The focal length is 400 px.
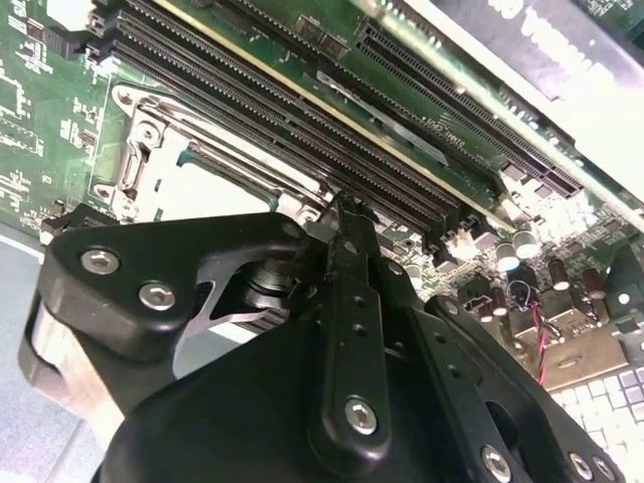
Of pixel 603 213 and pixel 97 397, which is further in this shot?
pixel 603 213

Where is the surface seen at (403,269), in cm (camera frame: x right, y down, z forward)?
(2.6, 0.9, 12.4)

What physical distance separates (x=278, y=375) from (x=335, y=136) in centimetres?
9.5

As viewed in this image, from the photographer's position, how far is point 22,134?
0.540 feet

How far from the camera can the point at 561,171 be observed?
0.127 metres

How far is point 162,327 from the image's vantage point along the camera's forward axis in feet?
0.217

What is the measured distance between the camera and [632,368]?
152 millimetres

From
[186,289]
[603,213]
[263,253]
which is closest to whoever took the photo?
[186,289]

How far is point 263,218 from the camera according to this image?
111 millimetres

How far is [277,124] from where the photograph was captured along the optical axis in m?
0.140

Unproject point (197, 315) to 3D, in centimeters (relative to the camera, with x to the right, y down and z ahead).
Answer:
(-2.8, 1.7, 9.2)

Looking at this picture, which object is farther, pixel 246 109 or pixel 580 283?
pixel 580 283

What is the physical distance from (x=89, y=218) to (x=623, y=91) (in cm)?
20.3

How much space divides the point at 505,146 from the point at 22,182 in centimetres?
20.7

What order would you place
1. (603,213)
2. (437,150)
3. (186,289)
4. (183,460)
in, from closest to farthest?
(183,460) < (186,289) < (437,150) < (603,213)

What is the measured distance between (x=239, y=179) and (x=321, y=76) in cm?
6.2

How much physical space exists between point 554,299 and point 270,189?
13.4cm

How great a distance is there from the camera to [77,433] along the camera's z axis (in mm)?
181

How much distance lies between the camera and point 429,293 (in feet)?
0.647

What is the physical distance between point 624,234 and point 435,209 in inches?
2.95

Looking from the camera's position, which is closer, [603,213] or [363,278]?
[363,278]

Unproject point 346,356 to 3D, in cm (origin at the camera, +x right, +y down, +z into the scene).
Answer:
(0.5, 2.1, 7.2)

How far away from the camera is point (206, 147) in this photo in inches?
5.89
